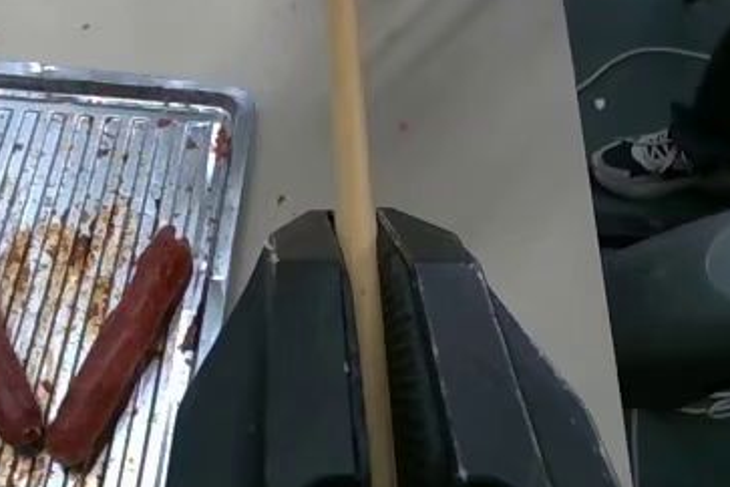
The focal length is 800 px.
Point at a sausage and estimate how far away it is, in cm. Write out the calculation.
Location: (97, 395)
Edge pixels: (62, 461), (179, 239)
Size in pixels = sqrt((179 - 62)^2 + (461 - 239)^2) = 251 px
Physical size: about 8.8 cm
Distance from the camera = focal length * physical size / size in pixels = 800 * 8.8 / 251 = 28.0 cm
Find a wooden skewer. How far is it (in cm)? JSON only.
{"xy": [356, 212], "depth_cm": 9.3}
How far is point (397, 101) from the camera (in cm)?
35.3
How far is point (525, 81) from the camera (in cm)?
35.9
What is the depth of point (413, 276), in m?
0.07
